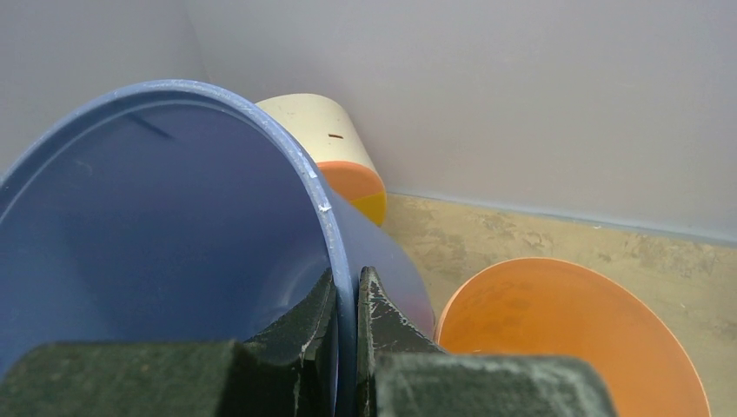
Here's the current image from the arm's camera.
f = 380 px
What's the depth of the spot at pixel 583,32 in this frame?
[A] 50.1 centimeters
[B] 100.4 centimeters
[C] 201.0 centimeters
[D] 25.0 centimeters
[A] 50.1 centimeters
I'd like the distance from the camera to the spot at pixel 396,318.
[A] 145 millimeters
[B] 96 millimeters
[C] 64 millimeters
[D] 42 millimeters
[B] 96 millimeters
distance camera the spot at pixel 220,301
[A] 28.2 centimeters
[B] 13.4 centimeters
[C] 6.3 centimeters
[A] 28.2 centimeters
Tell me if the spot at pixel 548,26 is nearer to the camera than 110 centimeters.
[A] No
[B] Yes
[B] Yes
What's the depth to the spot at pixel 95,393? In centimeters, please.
3.1 centimeters
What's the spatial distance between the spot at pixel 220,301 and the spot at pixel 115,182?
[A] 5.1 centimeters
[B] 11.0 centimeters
[B] 11.0 centimeters
